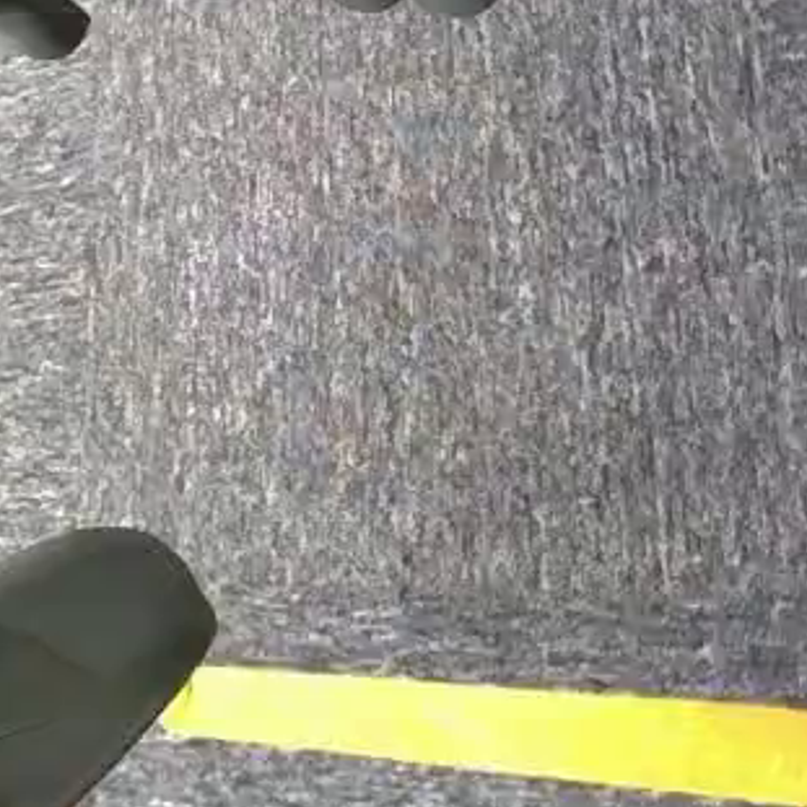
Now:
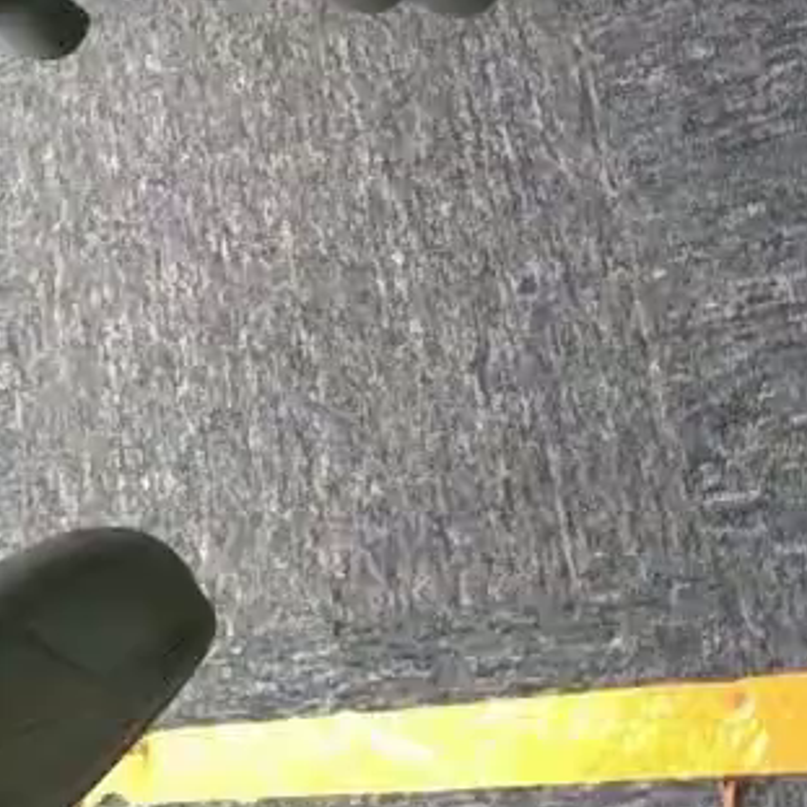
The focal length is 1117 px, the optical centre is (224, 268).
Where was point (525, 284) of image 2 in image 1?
[652, 263]
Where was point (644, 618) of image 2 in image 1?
[738, 633]
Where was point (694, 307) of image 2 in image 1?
out of view
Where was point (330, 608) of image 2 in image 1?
[399, 570]
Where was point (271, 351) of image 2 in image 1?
[364, 296]
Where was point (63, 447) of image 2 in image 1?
[133, 365]
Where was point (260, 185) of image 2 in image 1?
[373, 119]
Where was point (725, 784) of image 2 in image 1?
out of view
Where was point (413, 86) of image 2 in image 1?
[554, 34]
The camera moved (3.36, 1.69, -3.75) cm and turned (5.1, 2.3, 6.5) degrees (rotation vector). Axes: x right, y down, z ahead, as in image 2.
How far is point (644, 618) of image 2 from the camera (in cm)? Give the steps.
Same point in image 1: (738, 633)
Lens distortion: small
With the camera's turn undone = (738, 633) rotated by (-5.1, -2.3, -6.5) degrees = (744, 679)
Disparity in x = 744 - 644 = 100 px
Pixels from centre = 744 - 224 = 520 px
Depth = (focal length × move right - pixels from centre × move ahead) / disparity = (1117 × 3.36 - 520 × (-3.75)) / 100 = (3753.12 - (-1950)) / 100 = 5703.12 / 100 = 57.0 cm
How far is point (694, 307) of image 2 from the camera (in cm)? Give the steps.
Same point in image 1: out of view, so can't triangulate
Estimated depth ≈ 58.1 cm
